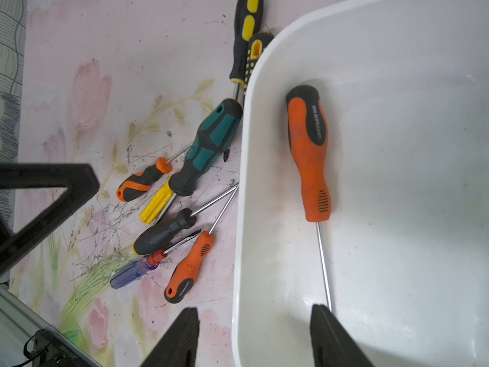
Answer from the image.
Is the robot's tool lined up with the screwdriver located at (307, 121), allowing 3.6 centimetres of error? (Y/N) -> N
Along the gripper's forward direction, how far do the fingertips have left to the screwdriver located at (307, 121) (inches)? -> 4 inches
